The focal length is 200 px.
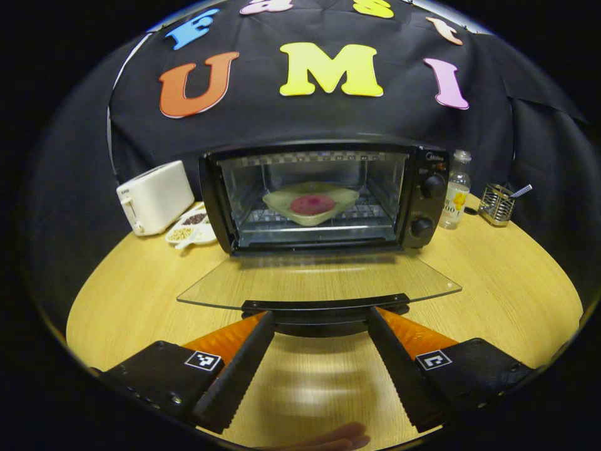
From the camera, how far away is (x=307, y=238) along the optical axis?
0.300 m

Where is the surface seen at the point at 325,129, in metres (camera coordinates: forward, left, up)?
(0.579, -0.072, 0.353)

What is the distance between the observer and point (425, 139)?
22.41 inches

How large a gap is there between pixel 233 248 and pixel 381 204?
0.262 meters

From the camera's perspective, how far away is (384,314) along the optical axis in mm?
123

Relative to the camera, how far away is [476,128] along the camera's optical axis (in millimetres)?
501

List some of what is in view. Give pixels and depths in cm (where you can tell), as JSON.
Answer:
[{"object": "black door handle", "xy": [325, 307]}, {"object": "electric oven", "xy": [325, 198], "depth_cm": 35.2}, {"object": "wooden tabletop", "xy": [506, 294]}]

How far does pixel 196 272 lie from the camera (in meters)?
0.304

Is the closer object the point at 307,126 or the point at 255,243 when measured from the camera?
the point at 255,243

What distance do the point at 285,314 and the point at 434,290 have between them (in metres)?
0.211

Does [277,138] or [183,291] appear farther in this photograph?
[277,138]

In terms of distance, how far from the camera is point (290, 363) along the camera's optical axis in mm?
163

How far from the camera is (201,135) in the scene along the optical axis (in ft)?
1.866

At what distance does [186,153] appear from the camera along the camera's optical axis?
1.949 feet

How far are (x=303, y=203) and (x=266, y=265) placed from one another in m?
0.135

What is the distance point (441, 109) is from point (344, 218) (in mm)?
692

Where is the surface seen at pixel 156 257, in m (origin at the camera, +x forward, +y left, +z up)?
(0.342, 0.312, -0.075)

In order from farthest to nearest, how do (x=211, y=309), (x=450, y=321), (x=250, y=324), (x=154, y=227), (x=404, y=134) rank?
(x=404, y=134) → (x=154, y=227) → (x=211, y=309) → (x=450, y=321) → (x=250, y=324)
